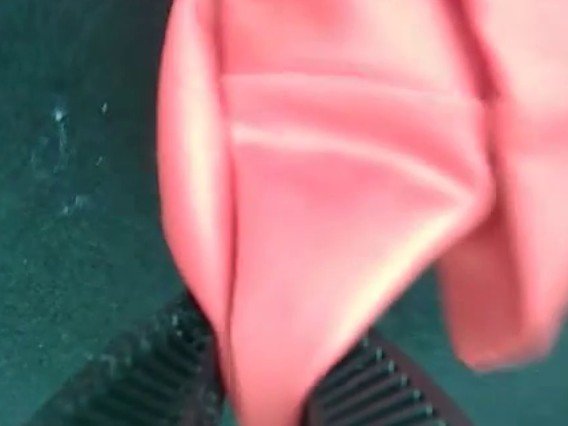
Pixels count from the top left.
From the look of it, the red shirt located at [350, 141] is 12.3 centimetres from the camera.
The distance from the camera to the spot at [431, 340] is 22.8 centimetres.
From the spot at [387, 145] to the red shirt located at [350, 141] it is 0.8 centimetres.
